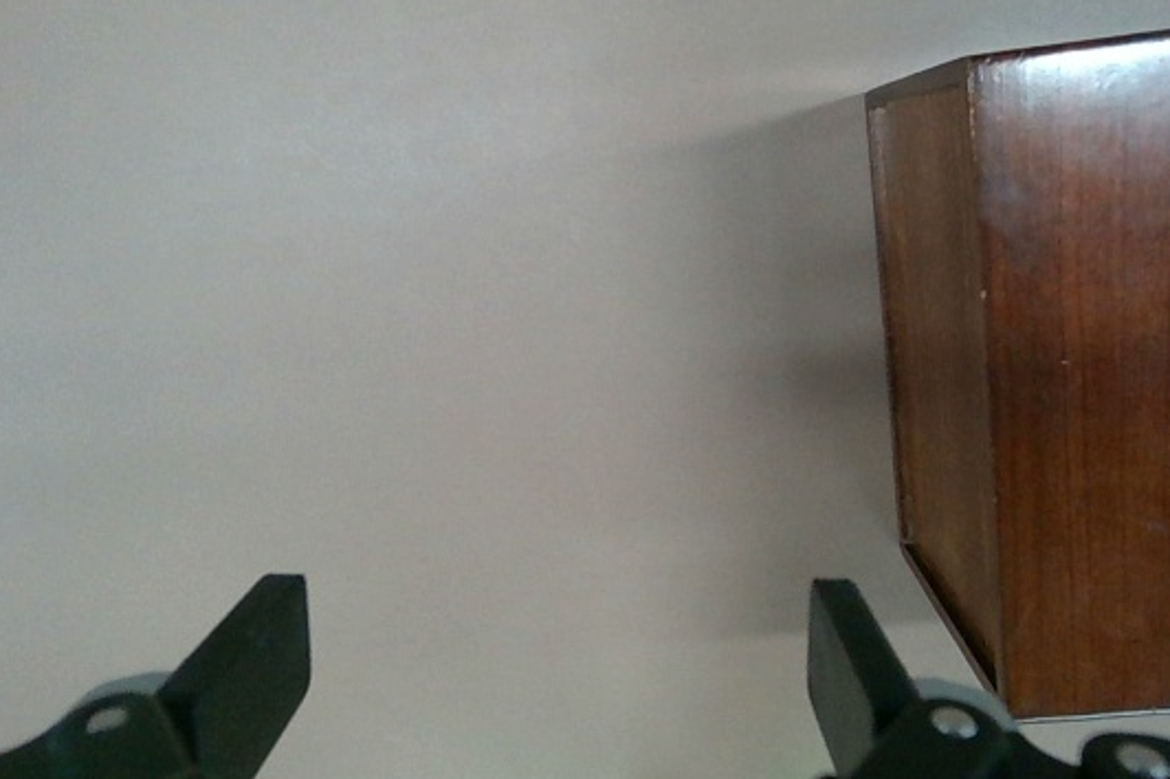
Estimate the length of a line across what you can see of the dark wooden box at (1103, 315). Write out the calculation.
True size ≈ 34.0 cm
Endpoints: (1085, 42), (1131, 709)
Apparent size = √((1131 - 1085)² + (709 - 42)²) = 669 px
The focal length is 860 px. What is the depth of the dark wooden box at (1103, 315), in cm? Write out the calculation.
Distance = focal length × true size / apparent size = 860 × 34.0 / 669 = 43.7 cm
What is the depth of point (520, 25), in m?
0.61
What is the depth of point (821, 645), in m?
0.15
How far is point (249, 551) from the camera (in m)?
0.69
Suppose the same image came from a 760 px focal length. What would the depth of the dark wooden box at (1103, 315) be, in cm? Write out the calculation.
Distance = focal length × true size / apparent size = 760 × 34.0 / 669 = 38.6 cm
